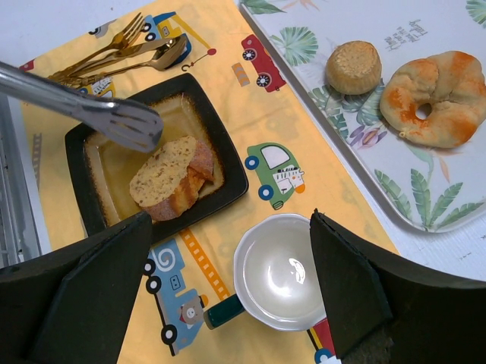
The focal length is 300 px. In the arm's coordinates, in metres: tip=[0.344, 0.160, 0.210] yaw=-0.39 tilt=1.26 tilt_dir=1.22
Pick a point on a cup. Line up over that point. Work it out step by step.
Cup: at (281, 273)
Spot straight below the gripper: (247, 247)
Offset right in the picture ≈ 0.025 m
Offset up in the picture ≈ -0.018 m
Picture right, in the arm's axes = (cos(yaw), sin(yaw)) = (cos(-0.39), sin(-0.39)) = (0.925, -0.380)
Picture up, in the arm's axes = (-sin(yaw), cos(yaw)) = (0.380, 0.925)
Move = offset right × picture right + offset up × picture up = 0.025 × (0.925, -0.380) + (-0.018) × (0.380, 0.925) = (0.016, -0.026) m
Goal = tip + move = (0.344, 0.160) + (0.016, -0.026) = (0.360, 0.134) m
Length of the move = √(0.016² + (-0.026)²) = 0.031 m
Lined up before moving (within 0.02 m)? 0.031 ≥ 0.02, so no
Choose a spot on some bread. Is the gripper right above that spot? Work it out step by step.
Bread: at (171, 178)
Spot straight below the gripper: (247, 247)
Offset right in the picture ≈ -0.093 m
Offset up in the picture ≈ 0.090 m
Picture right, in the arm's axes = (cos(yaw), sin(yaw)) = (cos(-0.39), sin(-0.39)) = (0.925, -0.380)
Picture up, in the arm's axes = (-sin(yaw), cos(yaw)) = (0.380, 0.925)
Move = offset right × picture right + offset up × picture up = -0.093 × (0.925, -0.380) + 0.090 × (0.380, 0.925) = (-0.052, 0.119) m
Goal = tip + move = (0.344, 0.160) + (-0.052, 0.119) = (0.292, 0.279) m
Length of the move = √((-0.052)² + 0.119²) = 0.130 m
Lined up (within 0.02 m)? 0.130 ≥ 0.02, so no
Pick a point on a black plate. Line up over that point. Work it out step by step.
Black plate: at (226, 155)
Spot straight below the gripper: (247, 247)
Offset right in the picture ≈ -0.033 m
Offset up in the picture ≈ 0.122 m
Picture right, in the arm's axes = (cos(yaw), sin(yaw)) = (cos(-0.39), sin(-0.39)) = (0.925, -0.380)
Picture up, in the arm's axes = (-sin(yaw), cos(yaw)) = (0.380, 0.925)
Move = offset right × picture right + offset up × picture up = -0.033 × (0.925, -0.380) + 0.122 × (0.380, 0.925) = (0.016, 0.125) m
Goal = tip + move = (0.344, 0.160) + (0.016, 0.125) = (0.360, 0.285) m
Length of the move = √(0.016² + 0.125²) = 0.126 m
Lined up before moving (within 0.02 m)? 0.126 ≥ 0.02, so no
